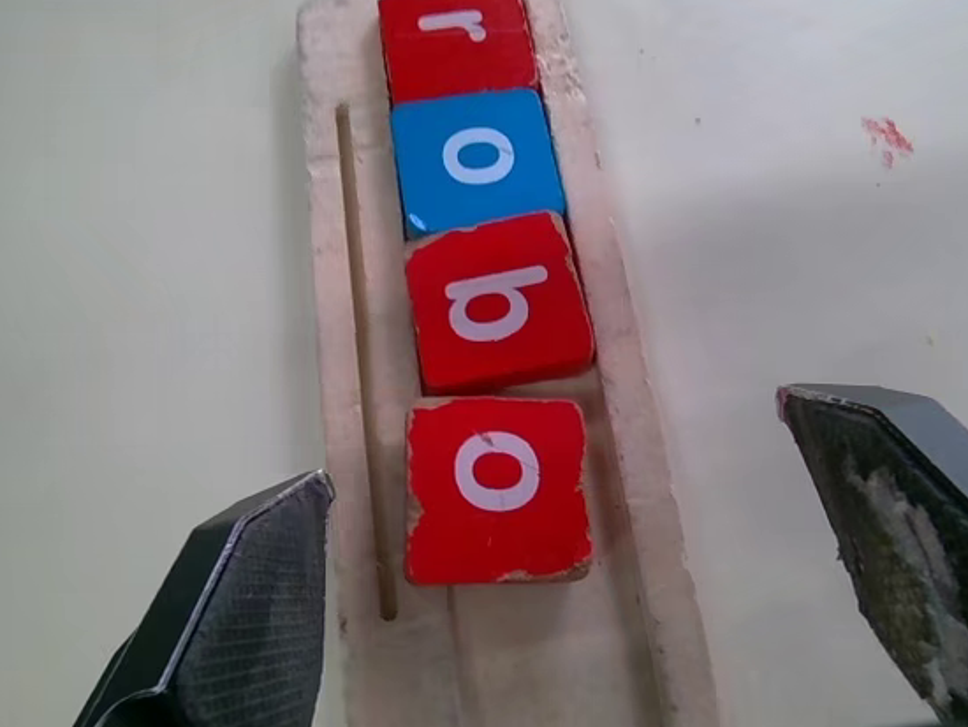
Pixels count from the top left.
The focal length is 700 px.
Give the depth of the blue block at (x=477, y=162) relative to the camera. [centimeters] About 13.3cm.
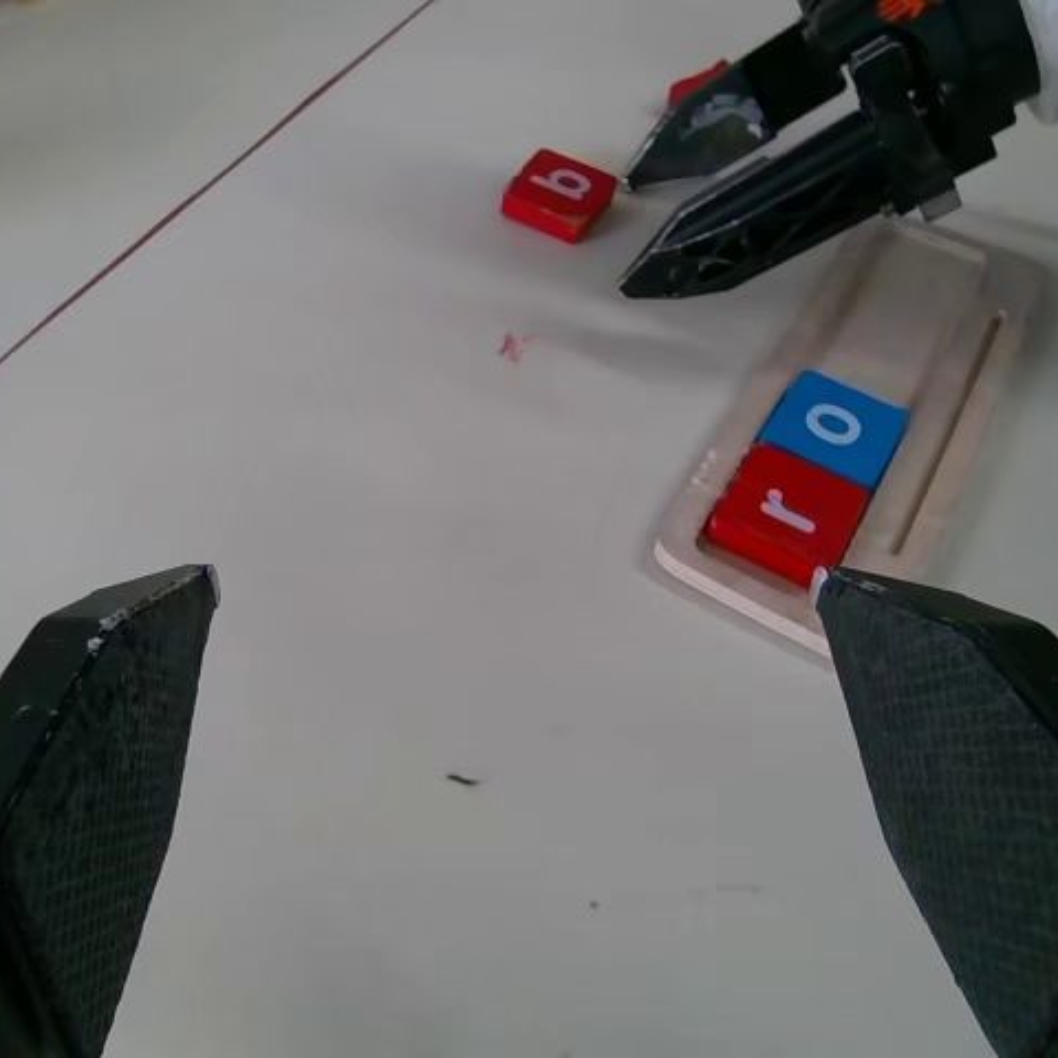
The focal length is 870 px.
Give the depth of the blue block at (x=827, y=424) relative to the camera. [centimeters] About 23.4cm.
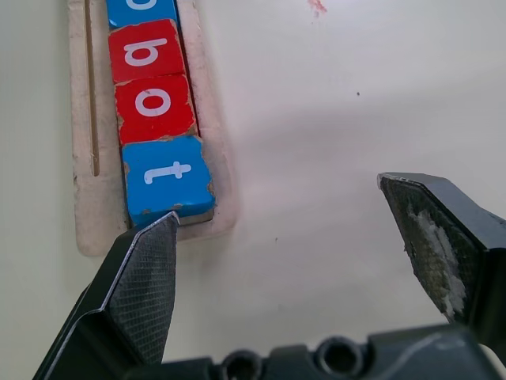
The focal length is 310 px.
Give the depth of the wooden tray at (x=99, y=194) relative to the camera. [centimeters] About 11.3cm.
